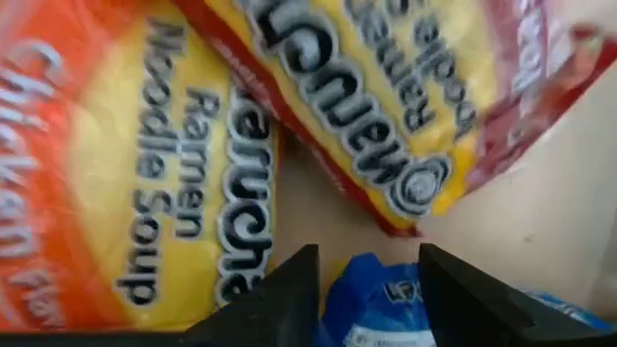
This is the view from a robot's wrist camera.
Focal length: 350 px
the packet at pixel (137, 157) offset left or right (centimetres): left by 6
